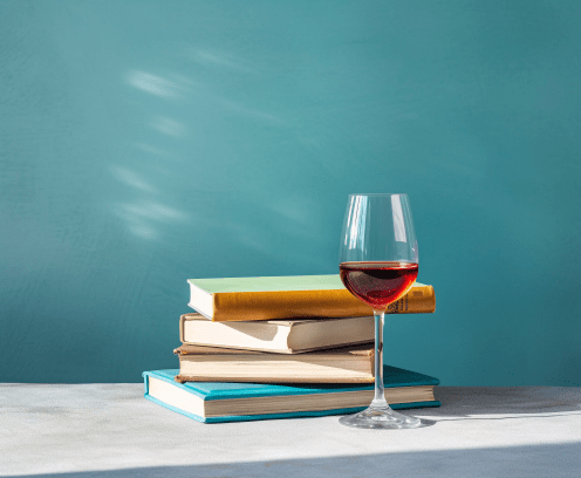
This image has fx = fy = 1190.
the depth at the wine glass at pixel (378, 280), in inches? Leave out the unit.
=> 41.3
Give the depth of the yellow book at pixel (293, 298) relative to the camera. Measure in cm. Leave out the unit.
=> 110.2
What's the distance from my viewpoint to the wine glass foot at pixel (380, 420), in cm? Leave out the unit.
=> 103.6
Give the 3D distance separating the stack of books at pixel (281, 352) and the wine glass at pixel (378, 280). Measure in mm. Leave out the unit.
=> 116
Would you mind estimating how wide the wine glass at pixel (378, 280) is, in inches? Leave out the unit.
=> 2.5
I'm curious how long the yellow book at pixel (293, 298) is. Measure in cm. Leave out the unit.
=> 22.8
